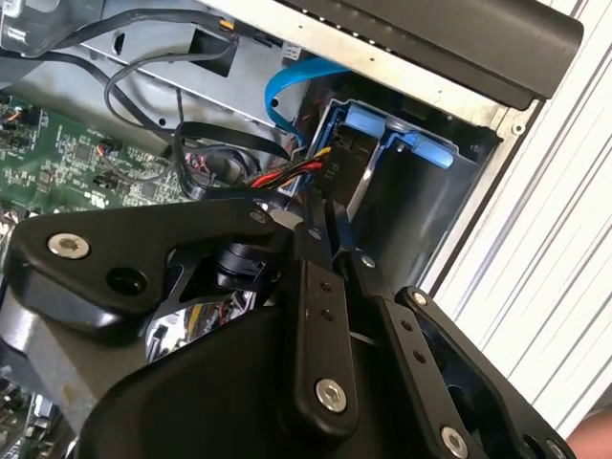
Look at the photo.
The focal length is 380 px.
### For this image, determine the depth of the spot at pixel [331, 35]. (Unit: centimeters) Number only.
13.6

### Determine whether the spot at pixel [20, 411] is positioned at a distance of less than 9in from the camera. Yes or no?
No

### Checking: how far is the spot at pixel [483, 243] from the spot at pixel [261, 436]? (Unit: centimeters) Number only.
30.7

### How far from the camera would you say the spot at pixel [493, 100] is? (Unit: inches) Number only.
5.5

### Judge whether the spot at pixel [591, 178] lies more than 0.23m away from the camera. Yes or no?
Yes

